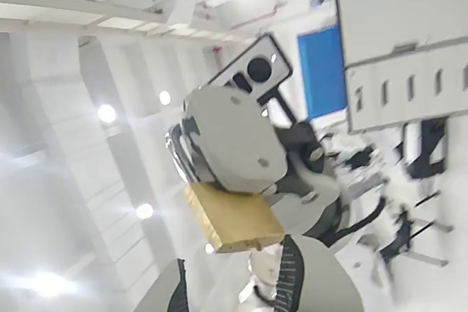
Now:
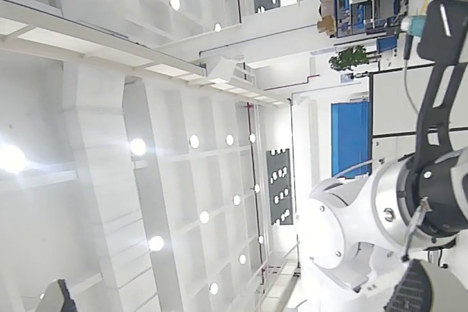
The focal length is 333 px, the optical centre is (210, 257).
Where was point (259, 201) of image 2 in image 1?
hidden
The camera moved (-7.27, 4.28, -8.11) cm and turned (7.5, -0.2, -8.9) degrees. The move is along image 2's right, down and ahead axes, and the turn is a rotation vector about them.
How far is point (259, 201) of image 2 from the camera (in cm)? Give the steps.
In image 1: hidden, so can't triangulate
Depth ≈ 757.7 cm
